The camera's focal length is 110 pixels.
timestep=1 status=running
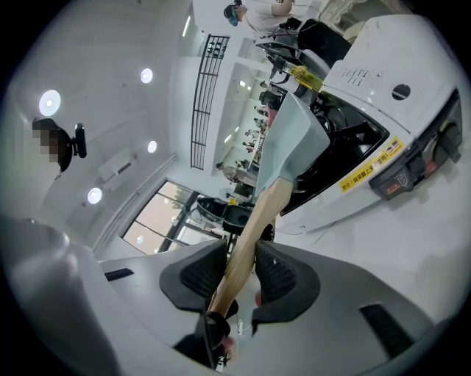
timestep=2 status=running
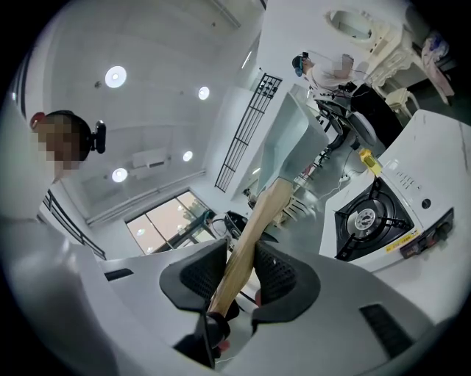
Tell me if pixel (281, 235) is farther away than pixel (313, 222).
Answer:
Yes
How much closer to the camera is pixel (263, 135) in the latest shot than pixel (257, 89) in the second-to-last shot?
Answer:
3.3 feet
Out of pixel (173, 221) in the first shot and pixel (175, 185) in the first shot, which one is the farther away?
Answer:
Pixel (175, 185) in the first shot
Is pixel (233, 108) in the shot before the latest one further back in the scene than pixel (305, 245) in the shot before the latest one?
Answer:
Yes
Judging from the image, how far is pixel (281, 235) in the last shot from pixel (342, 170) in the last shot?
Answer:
7.1 feet
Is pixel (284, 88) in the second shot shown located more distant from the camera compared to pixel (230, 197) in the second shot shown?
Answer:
No
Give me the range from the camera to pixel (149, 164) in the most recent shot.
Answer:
10.4 feet
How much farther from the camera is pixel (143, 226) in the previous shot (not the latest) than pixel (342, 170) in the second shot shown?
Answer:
5.1 feet
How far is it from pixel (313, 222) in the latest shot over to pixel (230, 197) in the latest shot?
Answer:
14.5 feet
